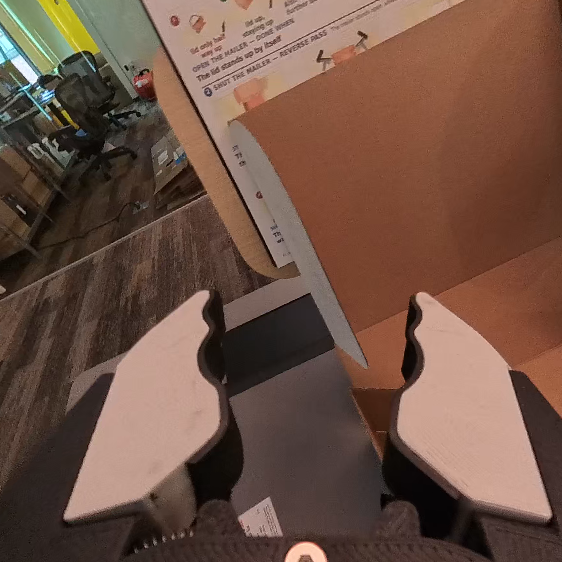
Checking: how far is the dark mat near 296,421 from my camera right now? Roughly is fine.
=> 0.40 metres.
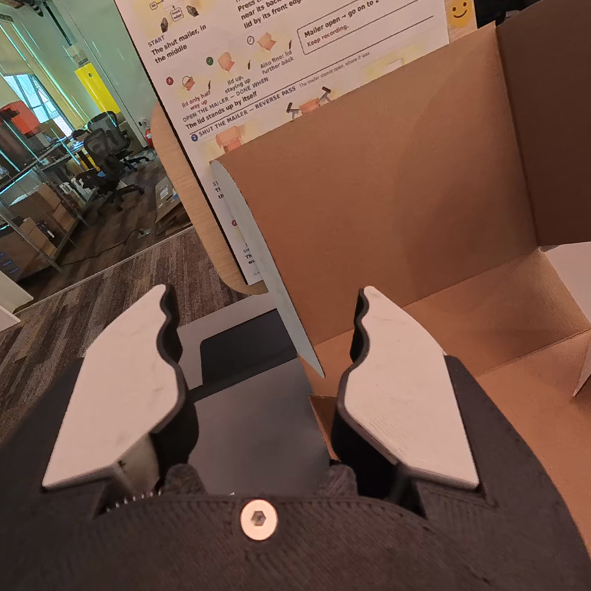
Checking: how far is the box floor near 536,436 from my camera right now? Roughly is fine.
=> 0.30 metres.
